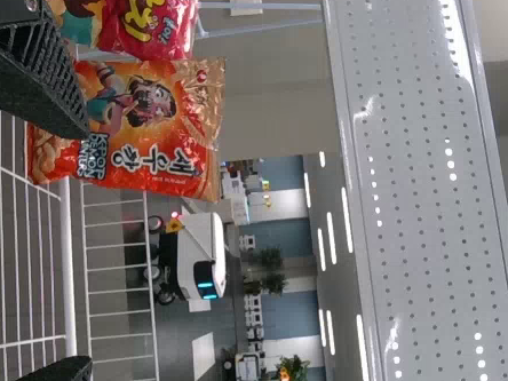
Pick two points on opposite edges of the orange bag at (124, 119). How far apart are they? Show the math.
Real size ≈ 13.9 cm
Opposite edges: (122, 187), (127, 62)
Apparent size = √((127 - 122)² + (187 - 62)²) = 125 px
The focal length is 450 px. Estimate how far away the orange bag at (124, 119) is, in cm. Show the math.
Depth = focal length × real size / apparent size = 450 × 13.9 / 125 = 50.0 cm
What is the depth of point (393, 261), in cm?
52.8
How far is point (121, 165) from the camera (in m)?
0.487
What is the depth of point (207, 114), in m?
0.515
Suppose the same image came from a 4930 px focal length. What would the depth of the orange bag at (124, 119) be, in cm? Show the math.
Depth = focal length × real size / apparent size = 4930 × 13.9 / 125 = 548.2 cm
